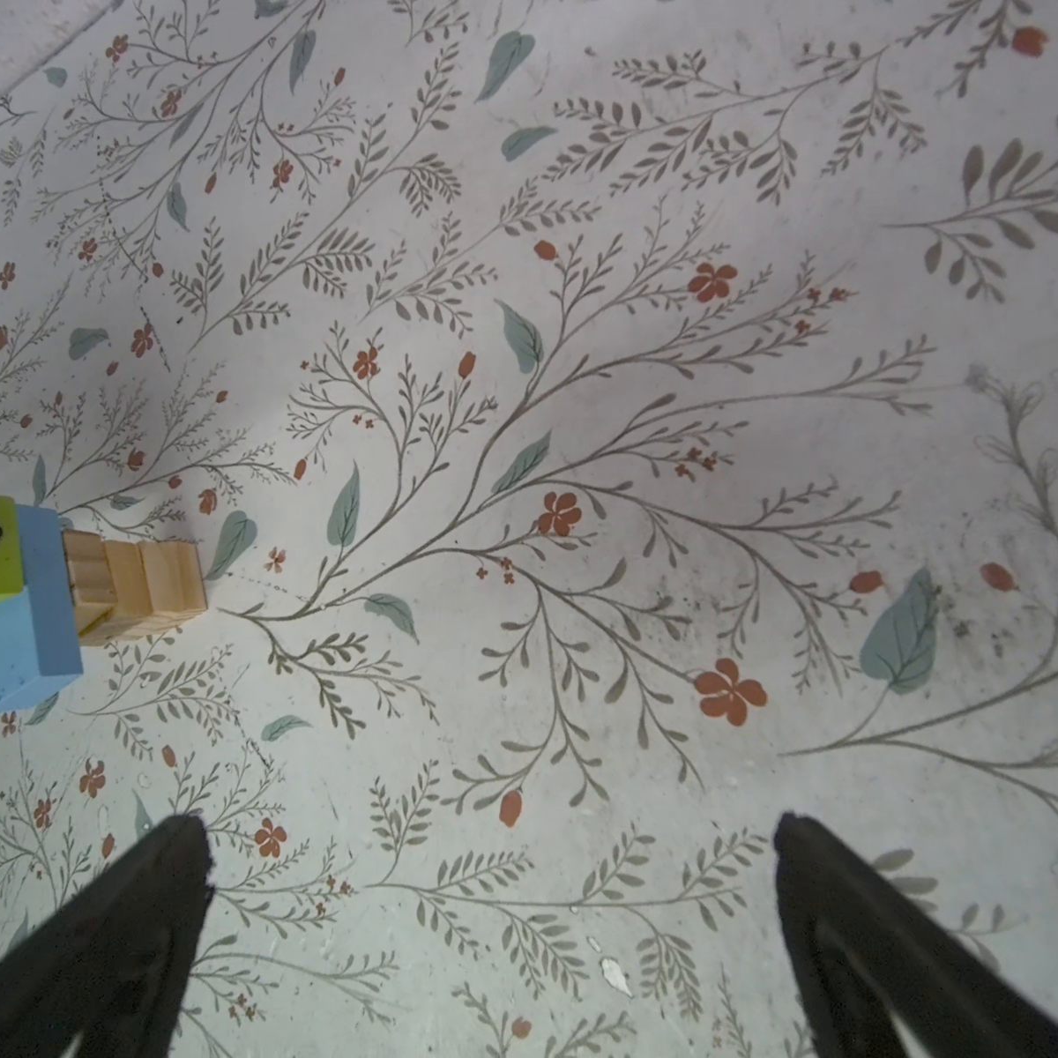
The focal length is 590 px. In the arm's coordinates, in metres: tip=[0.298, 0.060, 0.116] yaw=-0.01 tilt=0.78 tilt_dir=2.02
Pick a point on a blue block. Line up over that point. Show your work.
Blue block: pixel (32, 625)
Going straight down, the gripper lands at: (617, 754)
Gap right in the image ≈ -0.174 m
Gap up in the image ≈ 0.038 m
Image right, in the arm's axes = (cos(yaw), sin(yaw)) = (cos(-0.01), sin(-0.01)) = (1.000, -0.010)
Image up, in the arm's axes = (-sin(yaw), cos(yaw)) = (0.010, 1.000)
Move = gap right × image right + gap up × image up = -0.174 × (1.000, -0.010) + 0.038 × (0.010, 1.000) = (-0.174, 0.040) m
New position = tip + move = (0.298, 0.060) + (-0.174, 0.040) = (0.124, 0.100) m
Length of the move = √((-0.174)² + 0.040²) = 0.179 m
Lined up to begin with (within 0.02 m)? 0.179 ≥ 0.02, so no
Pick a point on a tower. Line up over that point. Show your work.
Tower: pixel (134, 588)
Going straight down, the gripper lands at: (617, 754)
Gap right in the image ≈ -0.178 m
Gap up in the image ≈ 0.053 m
Image right, in the arm's axes = (cos(yaw), sin(yaw)) = (cos(-0.01), sin(-0.01)) = (1.000, -0.010)
Image up, in the arm's axes = (-sin(yaw), cos(yaw)) = (0.010, 1.000)
Move = gap right × image right + gap up × image up = -0.178 × (1.000, -0.010) + 0.053 × (0.010, 1.000) = (-0.177, 0.055) m
New position = tip + move = (0.298, 0.060) + (-0.177, 0.055) = (0.121, 0.115) m
Length of the move = √((-0.177)² + 0.055²) = 0.185 m
Lined up to begin with (within 0.02 m)? 0.185 ≥ 0.02, so no
